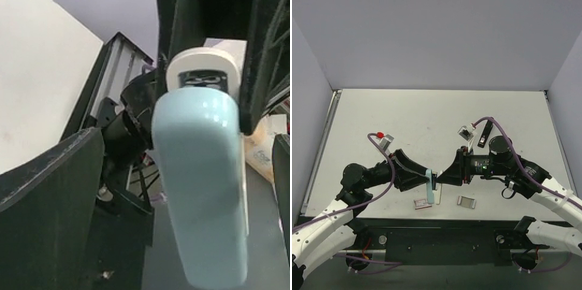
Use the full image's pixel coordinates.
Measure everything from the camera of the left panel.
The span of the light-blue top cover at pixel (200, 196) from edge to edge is 0.028 m.
